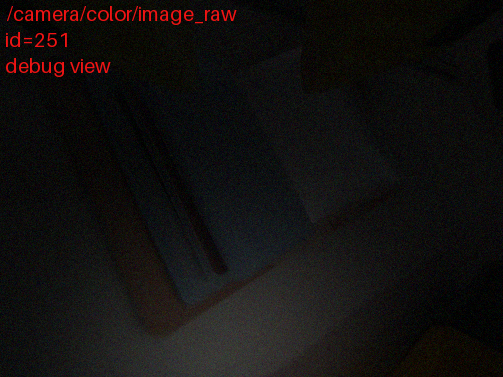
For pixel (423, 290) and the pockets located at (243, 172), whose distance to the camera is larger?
pixel (423, 290)
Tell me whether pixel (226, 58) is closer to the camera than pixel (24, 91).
no
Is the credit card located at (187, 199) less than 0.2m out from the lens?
yes
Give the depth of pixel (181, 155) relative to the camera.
0.107m
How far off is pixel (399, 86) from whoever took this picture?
0.348m
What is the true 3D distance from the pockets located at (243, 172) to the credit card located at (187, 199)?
0.024m
